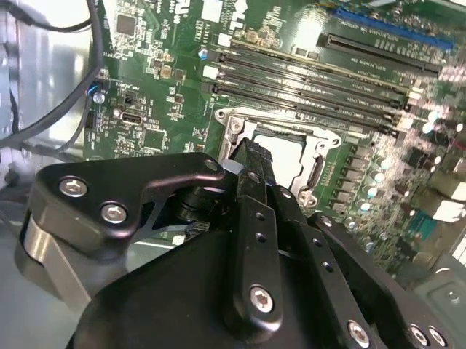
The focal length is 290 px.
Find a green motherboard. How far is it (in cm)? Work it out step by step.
Location: (348, 87)
Opposite edges: (85, 136), (461, 136)
Size in the image = 461 − 85 = 376 px
Real size ≈ 30.0 cm
Depth = focal length × real size ÷ size in the image = 290 × 30.0 ÷ 376 = 23.1 cm
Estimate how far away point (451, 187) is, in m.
0.232
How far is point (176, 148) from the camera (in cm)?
22.7
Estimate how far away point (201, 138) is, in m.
0.226
